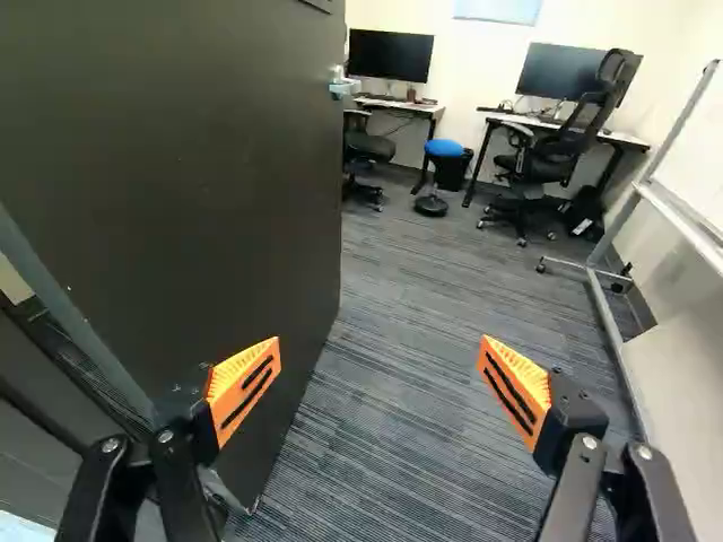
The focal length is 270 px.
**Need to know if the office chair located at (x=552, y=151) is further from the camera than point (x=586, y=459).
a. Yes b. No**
a.

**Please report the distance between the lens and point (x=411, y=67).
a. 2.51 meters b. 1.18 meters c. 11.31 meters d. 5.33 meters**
a.

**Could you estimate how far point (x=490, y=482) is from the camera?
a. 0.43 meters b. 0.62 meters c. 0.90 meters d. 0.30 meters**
c.

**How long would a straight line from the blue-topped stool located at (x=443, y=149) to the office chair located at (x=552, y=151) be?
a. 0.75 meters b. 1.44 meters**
a.

